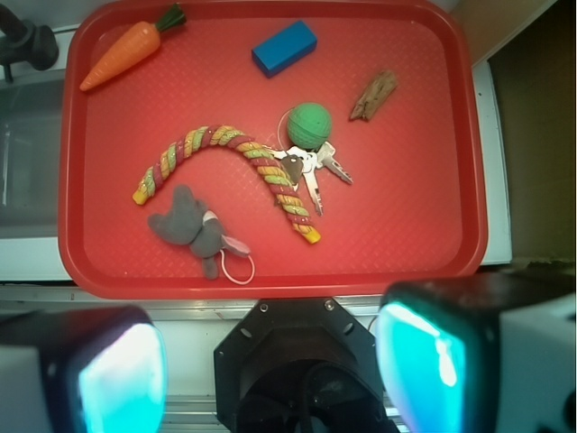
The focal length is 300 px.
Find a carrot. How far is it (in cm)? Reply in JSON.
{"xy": [127, 53], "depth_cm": 27.6}
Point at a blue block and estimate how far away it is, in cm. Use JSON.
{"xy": [284, 47], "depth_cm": 28.1}
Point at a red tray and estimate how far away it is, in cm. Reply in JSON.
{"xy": [415, 244], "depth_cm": 28.4}
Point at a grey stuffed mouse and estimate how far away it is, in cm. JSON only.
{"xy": [191, 226], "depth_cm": 24.7}
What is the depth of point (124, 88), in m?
0.288
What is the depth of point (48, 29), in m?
0.280
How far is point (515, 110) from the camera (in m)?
0.273
